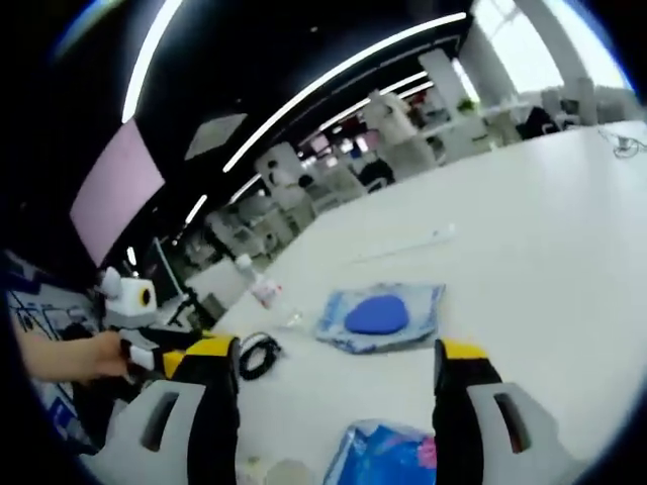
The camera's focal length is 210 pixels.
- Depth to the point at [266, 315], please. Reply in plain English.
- Relative to the camera, the point at [266, 315] sits at a depth of 21.0 inches.
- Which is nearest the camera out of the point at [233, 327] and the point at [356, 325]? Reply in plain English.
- For the point at [233, 327] versus the point at [356, 325], closer to the camera is the point at [356, 325].
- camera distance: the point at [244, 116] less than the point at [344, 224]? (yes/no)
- no
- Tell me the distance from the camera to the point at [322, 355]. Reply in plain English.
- Looking through the camera, the point at [322, 355] is about 12.4 inches away.
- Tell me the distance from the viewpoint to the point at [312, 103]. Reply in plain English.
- The depth of the point at [312, 103] is 171.3 inches.
